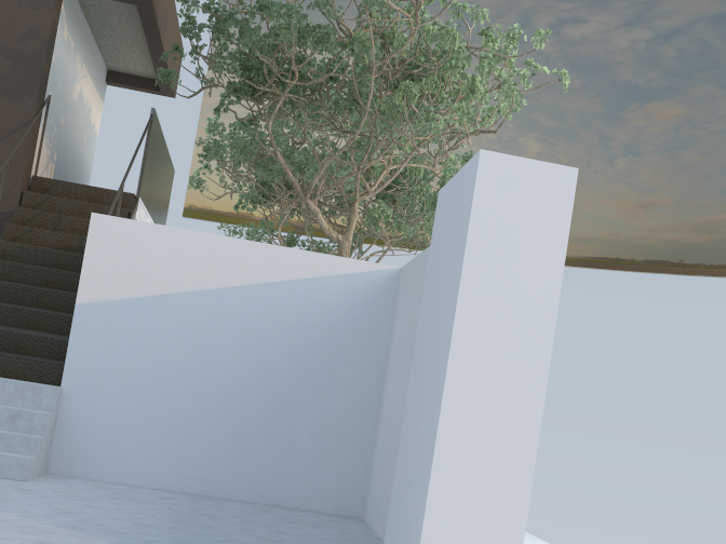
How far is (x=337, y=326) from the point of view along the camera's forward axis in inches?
331

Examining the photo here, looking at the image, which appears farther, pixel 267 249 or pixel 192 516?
pixel 267 249

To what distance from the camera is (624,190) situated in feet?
68.8

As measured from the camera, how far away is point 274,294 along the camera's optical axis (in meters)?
8.37

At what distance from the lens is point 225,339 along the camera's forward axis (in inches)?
325

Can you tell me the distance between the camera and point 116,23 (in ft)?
39.9

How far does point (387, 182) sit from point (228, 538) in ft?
18.7

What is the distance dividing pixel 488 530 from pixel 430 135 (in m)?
6.57

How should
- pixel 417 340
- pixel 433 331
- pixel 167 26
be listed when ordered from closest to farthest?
pixel 433 331 < pixel 417 340 < pixel 167 26

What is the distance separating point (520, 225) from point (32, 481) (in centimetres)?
465

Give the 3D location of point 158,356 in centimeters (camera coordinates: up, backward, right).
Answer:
(-73, -818, -176)

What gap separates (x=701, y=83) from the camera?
20.7 metres

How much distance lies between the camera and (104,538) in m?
5.33

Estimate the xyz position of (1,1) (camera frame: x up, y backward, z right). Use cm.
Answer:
(287, -1052, -385)

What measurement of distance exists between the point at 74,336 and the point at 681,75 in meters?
16.6

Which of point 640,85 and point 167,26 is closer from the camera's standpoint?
point 167,26

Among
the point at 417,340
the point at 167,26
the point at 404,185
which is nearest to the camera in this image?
the point at 417,340

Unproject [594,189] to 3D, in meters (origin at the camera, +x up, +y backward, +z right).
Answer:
(1.81, -21.27, 5.13)

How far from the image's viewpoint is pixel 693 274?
65.2ft

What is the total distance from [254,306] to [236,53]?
3.87 m

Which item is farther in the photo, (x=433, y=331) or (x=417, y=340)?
(x=417, y=340)

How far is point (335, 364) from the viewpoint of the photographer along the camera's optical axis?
8.35m

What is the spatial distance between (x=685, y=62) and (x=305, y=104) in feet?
41.8
